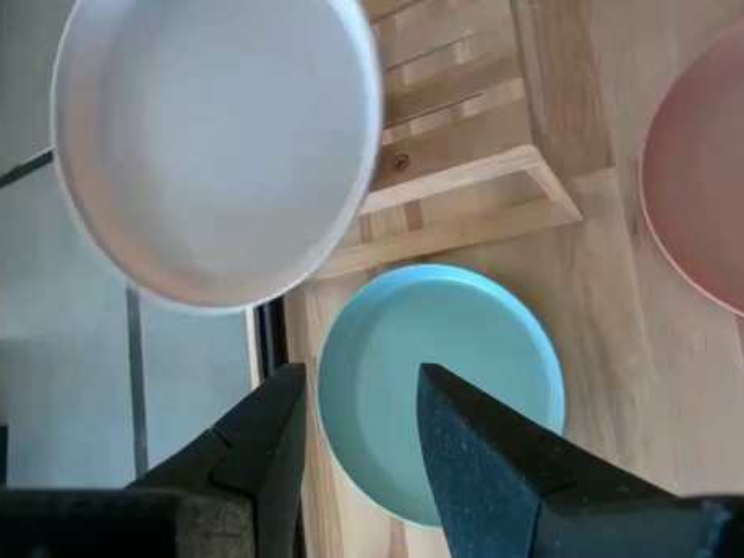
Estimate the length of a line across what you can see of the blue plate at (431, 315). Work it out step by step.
Real size ≈ 18.5 cm
Edges: (336, 457), (525, 310)
Apparent size = √((525 - 336)² + (457 - 310)²) = 239 px
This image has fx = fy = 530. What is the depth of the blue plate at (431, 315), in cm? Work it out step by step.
Depth = focal length · real size / apparent size = 530 · 18.5 / 239 = 41.0 cm
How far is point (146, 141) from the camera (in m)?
0.29
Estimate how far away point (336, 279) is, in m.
0.45
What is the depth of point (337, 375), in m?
0.43
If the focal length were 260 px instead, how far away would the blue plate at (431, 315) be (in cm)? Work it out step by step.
Depth = focal length · real size / apparent size = 260 · 18.5 / 239 = 20.1 cm
